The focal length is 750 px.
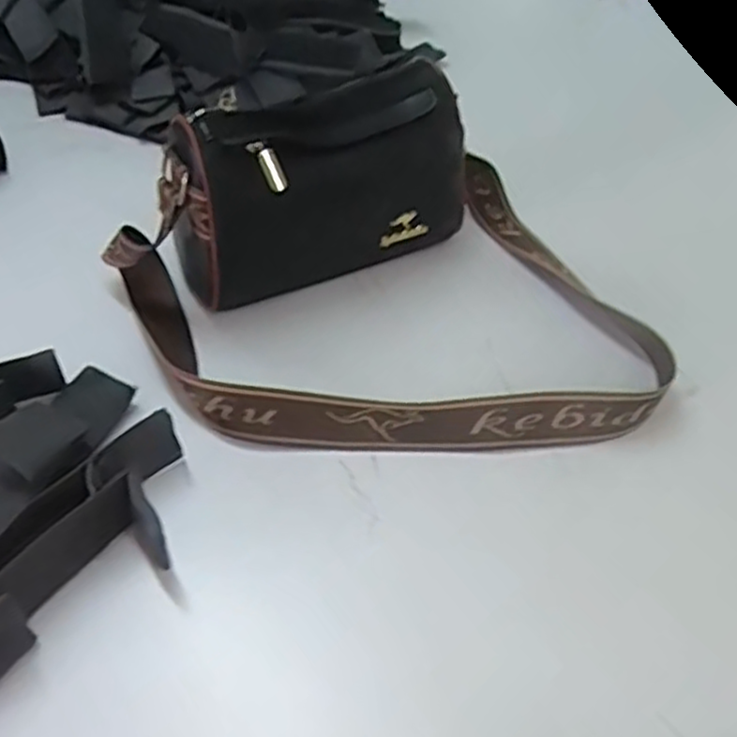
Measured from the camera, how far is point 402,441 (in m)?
0.515

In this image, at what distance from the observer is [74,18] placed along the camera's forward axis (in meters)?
0.867

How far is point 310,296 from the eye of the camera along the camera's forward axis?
628 mm

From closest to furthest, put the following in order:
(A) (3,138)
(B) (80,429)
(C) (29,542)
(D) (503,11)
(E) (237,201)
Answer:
(C) (29,542) → (B) (80,429) → (E) (237,201) → (A) (3,138) → (D) (503,11)

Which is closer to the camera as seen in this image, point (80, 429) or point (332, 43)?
point (80, 429)

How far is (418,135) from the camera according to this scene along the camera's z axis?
1.898ft

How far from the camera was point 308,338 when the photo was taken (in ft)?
2.010

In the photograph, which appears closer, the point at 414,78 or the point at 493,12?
the point at 414,78

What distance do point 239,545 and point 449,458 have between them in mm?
150

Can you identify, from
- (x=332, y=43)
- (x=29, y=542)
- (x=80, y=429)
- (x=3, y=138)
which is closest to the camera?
(x=29, y=542)

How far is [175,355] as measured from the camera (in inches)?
22.67

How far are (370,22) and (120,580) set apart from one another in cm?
72.5

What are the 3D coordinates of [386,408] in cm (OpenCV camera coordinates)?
(1.3, 2.8, 52.5)

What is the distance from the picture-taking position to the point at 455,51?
1.135 metres

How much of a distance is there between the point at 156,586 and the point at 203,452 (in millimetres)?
92

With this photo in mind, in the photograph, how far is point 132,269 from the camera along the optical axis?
59.6 cm

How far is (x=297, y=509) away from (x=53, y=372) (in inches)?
7.77

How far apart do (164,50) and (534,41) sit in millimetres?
578

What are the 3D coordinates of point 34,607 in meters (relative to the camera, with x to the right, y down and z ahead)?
(-0.187, 0.134, 0.421)

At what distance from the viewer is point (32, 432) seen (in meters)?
0.477

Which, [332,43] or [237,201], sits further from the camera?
[332,43]

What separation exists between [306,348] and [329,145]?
0.528ft

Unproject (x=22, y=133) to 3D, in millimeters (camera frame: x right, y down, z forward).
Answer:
(-360, -244, 782)
